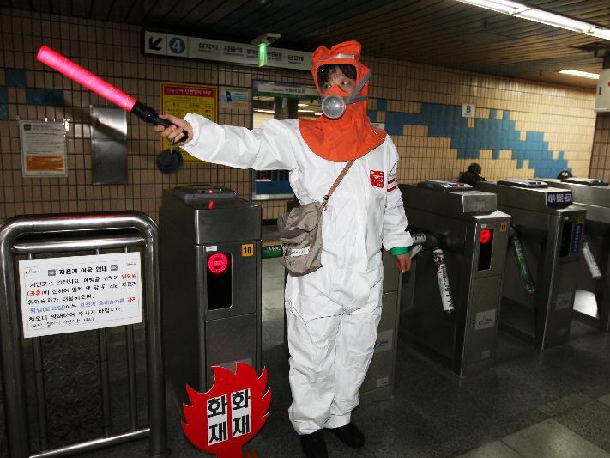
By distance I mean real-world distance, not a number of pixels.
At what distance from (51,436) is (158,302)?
0.89 metres

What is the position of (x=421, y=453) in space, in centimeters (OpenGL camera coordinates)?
(57, -110, -221)

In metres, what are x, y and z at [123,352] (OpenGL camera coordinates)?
(-1.27, -0.87, -3.07)

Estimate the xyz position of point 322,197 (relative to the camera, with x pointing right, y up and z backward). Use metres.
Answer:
(0.07, 0.14, -2.00)

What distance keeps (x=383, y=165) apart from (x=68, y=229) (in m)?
1.38

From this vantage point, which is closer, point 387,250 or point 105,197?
point 387,250

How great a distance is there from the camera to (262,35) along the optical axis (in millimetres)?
5388

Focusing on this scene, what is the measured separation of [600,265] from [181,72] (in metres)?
4.84

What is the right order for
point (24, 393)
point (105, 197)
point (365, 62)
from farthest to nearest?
point (365, 62)
point (105, 197)
point (24, 393)

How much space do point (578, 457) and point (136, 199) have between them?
4.89 metres

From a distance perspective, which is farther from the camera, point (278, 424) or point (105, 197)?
point (105, 197)

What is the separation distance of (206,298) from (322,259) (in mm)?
570

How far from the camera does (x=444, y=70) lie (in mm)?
7581

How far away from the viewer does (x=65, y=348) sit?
9.70 ft

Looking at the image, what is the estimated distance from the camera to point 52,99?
4778 millimetres

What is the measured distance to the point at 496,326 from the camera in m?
3.10

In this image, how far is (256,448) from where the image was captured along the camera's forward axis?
2180 millimetres

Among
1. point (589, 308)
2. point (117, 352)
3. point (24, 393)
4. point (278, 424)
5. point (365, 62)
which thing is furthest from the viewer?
point (365, 62)

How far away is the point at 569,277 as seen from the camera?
3510mm

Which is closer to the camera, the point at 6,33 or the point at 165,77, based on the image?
the point at 6,33

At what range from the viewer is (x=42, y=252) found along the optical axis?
5.42 feet

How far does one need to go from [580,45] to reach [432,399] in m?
5.36

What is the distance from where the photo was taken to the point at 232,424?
6.30ft
